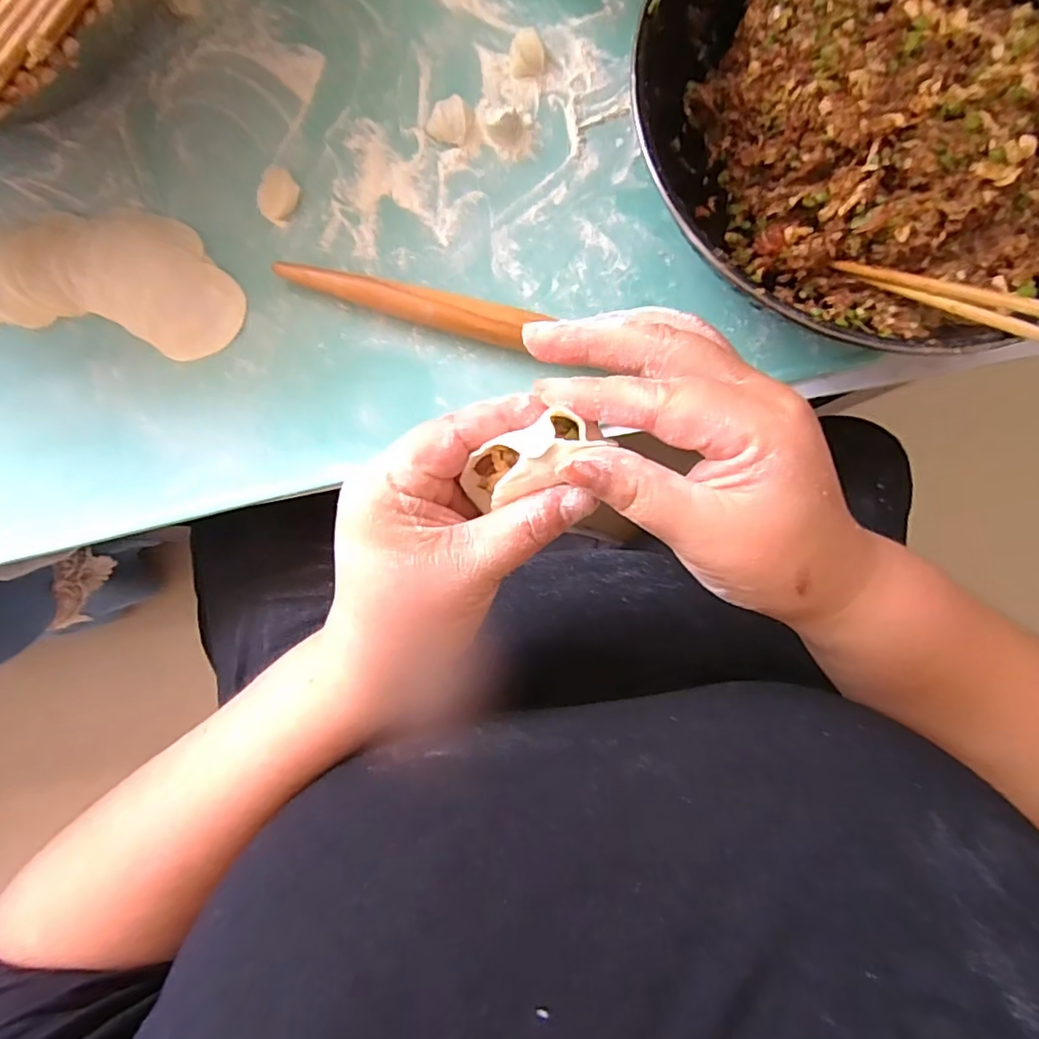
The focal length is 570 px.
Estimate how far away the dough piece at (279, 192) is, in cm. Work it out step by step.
Edge pixels: (279, 166), (279, 225)
True size ~ 4.1 cm
Apparent size = 225 - 166 = 59 px
Distance from the camera = focal length * true size / apparent size = 570 * 4.1 / 59 = 39.6 cm
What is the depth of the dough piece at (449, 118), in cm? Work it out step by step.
Edge pixels: (452, 95), (452, 147)
True size ~ 3.6 cm
Apparent size = 147 - 95 = 52 px
Distance from the camera = focal length * true size / apparent size = 570 * 3.6 / 52 = 39.5 cm
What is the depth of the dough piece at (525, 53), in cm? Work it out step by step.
Edge pixels: (528, 27), (528, 78)
True size ~ 3.6 cm
Apparent size = 78 - 27 = 51 px
Distance from the camera = focal length * true size / apparent size = 570 * 3.6 / 51 = 40.2 cm
